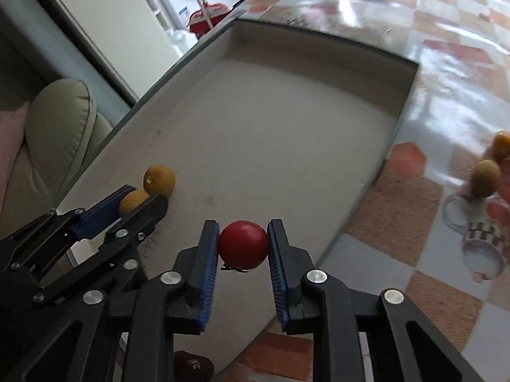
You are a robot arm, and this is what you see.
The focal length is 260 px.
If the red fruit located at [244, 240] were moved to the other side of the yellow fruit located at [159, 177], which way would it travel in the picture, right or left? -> left
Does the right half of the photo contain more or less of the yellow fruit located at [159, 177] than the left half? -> less
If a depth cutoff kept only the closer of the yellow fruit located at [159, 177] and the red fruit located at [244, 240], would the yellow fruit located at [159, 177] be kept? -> no
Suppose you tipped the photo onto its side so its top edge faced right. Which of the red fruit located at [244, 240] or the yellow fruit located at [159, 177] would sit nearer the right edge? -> the yellow fruit
